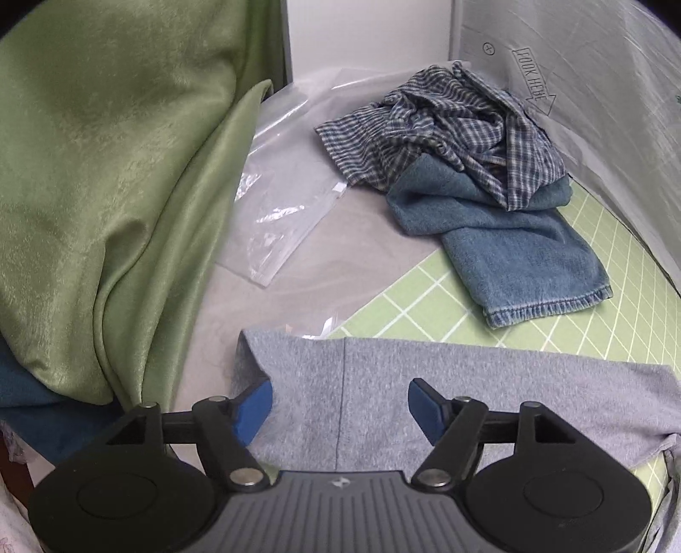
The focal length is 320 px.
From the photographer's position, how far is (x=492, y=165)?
27.2cm

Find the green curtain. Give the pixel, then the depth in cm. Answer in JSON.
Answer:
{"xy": [107, 192], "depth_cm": 21.1}

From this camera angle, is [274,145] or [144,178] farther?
[274,145]

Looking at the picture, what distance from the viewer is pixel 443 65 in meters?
0.39

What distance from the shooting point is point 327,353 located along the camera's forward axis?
0.22 metres

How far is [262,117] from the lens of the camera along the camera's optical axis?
30.4 cm

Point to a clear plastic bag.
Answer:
(277, 204)

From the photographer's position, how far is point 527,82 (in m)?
0.40

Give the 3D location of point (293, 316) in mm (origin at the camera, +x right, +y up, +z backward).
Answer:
(-35, -5, -241)

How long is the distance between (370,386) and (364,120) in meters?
0.32

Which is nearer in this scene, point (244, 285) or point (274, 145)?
point (244, 285)

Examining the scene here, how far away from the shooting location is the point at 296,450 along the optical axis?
0.608 ft

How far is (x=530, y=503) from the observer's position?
4.6 centimetres

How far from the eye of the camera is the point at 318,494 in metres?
0.06

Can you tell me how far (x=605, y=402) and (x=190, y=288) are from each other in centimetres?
39.3

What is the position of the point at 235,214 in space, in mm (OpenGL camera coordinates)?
(-96, 88, -273)

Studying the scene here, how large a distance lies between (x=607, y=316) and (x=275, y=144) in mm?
433

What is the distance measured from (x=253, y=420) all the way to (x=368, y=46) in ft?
1.60

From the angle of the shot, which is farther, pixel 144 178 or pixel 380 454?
pixel 144 178

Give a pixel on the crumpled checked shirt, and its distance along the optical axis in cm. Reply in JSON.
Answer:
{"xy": [447, 128], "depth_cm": 27.8}
